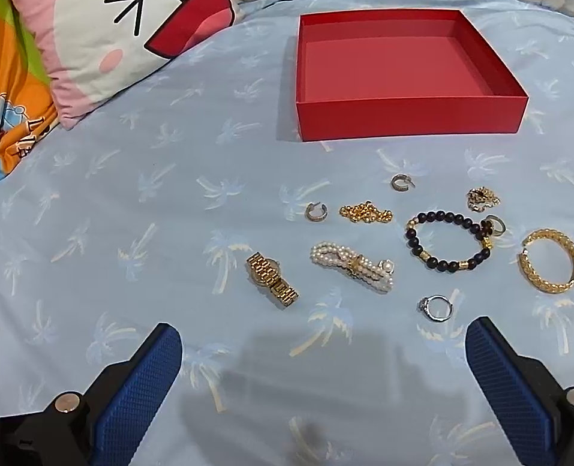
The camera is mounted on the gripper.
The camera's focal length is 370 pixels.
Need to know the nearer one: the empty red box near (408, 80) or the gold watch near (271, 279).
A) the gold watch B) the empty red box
A) the gold watch
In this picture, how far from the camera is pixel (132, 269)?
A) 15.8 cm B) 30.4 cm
B) 30.4 cm
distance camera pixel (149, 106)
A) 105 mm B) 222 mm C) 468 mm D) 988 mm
C) 468 mm
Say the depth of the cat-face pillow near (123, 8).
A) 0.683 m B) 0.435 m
B) 0.435 m
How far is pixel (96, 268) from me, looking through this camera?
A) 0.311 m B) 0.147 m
A) 0.311 m
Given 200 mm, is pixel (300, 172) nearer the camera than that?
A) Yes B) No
B) No
